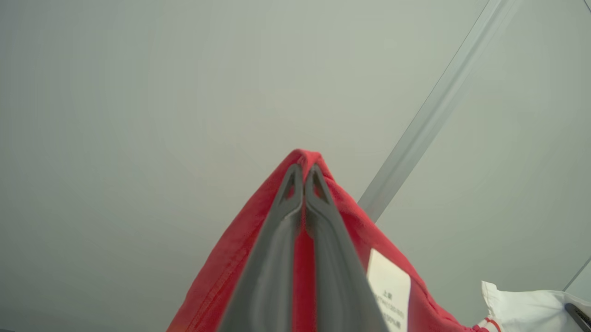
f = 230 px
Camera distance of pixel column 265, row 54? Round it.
14 in.
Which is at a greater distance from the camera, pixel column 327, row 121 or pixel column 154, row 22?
It would be pixel column 327, row 121.
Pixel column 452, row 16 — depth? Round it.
It's about 17 in away.
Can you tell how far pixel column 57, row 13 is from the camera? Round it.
About 11 in.
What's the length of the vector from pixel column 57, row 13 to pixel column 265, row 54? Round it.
About 11 in, straight-line.
